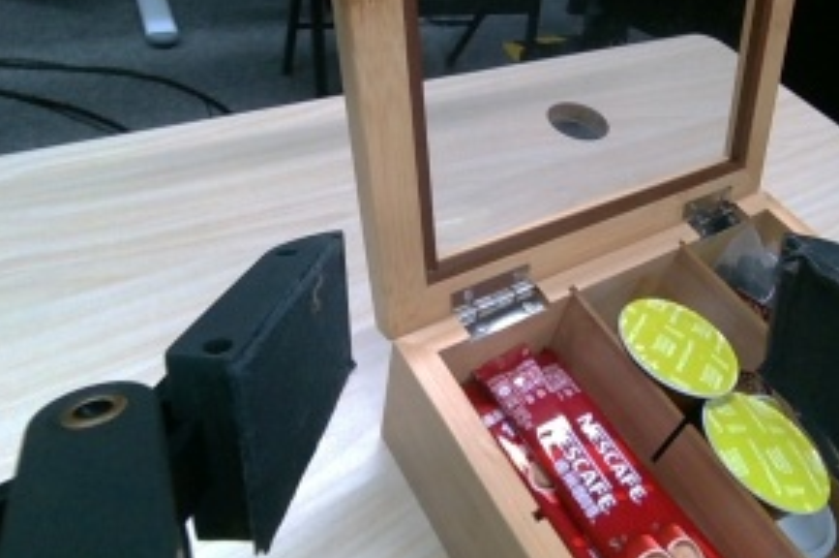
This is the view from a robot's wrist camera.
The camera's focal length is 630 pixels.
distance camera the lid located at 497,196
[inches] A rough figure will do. 10 inches
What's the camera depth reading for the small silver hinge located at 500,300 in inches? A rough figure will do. 10 inches
